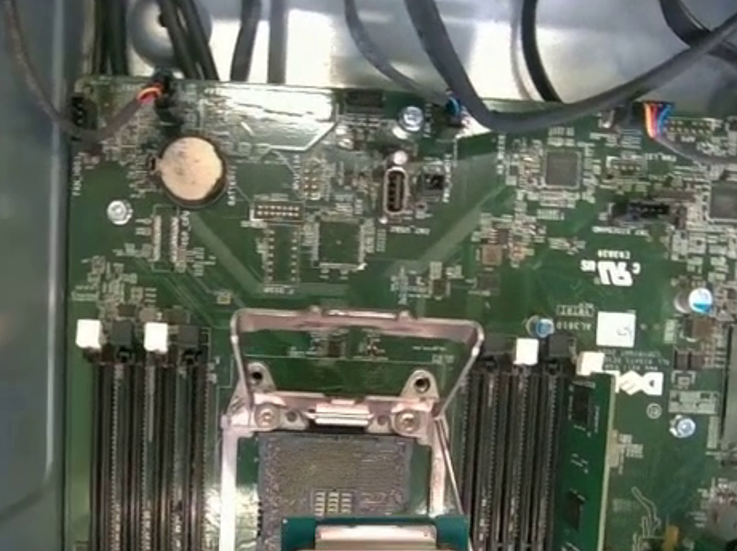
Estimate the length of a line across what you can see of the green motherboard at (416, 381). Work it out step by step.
Physical span: about 22.7 cm
Edges: (68, 377), (725, 385)
Span in pixels = sqrt((725 - 68)^2 + (385 - 377)^2) = 657 px
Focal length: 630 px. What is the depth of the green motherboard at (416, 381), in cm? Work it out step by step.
Depth = focal length * physical span / span in pixels = 630 * 22.7 / 657 = 21.8 cm
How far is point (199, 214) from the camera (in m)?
0.210
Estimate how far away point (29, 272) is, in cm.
18.8
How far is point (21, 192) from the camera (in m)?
0.181
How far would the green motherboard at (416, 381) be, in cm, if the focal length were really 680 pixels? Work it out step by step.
Depth = focal length * physical span / span in pixels = 680 * 22.7 / 657 = 23.5 cm
